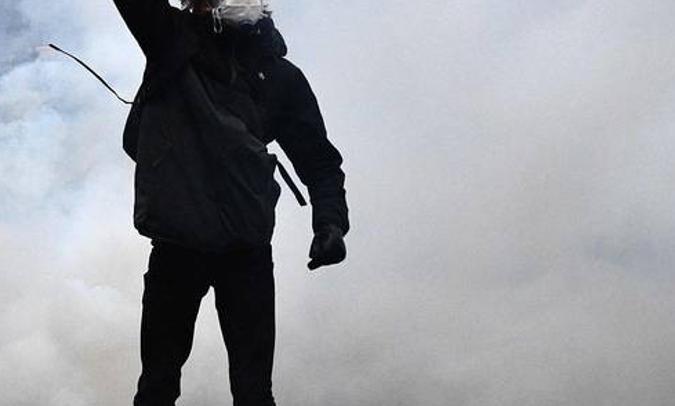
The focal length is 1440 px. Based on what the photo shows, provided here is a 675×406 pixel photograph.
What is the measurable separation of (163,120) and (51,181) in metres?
2.12

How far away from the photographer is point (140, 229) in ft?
11.8

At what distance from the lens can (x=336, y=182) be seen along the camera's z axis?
3805 millimetres

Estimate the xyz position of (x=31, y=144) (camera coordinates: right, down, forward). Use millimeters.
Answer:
(-1239, -237, 5752)

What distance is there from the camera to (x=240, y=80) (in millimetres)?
3652

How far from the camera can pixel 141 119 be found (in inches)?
144

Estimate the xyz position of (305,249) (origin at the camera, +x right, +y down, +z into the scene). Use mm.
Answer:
(-116, 167, 5192)

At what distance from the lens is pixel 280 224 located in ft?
17.5

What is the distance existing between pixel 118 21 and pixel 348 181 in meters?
1.54

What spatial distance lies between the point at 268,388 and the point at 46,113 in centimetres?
254

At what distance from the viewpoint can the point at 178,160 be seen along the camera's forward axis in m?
3.56

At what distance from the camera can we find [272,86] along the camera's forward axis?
12.1 feet

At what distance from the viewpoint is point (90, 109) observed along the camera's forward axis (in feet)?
19.1

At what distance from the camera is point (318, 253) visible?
3650mm

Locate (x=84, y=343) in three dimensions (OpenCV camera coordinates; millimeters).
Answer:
(-860, 477, 4853)
